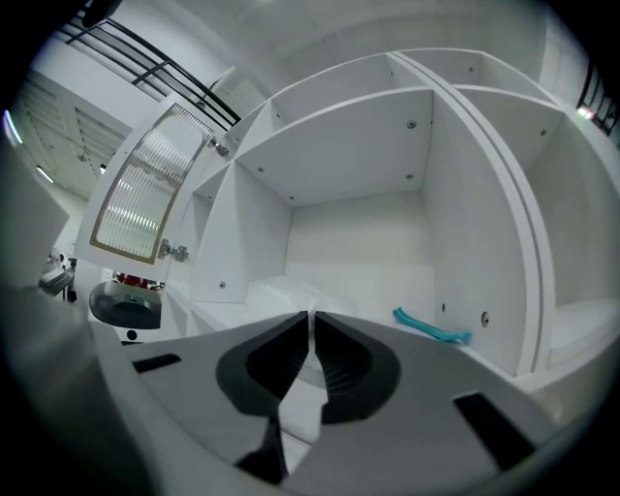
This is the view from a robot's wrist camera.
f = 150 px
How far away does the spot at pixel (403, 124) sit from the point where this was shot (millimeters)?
Approximately 169 millimeters

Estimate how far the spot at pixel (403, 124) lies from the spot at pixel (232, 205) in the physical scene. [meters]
Approximately 0.354 meters

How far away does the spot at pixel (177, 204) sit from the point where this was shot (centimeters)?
Approximately 37.9 centimeters

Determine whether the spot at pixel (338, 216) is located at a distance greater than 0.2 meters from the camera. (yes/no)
Yes

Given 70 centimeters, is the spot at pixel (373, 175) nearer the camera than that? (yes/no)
Yes

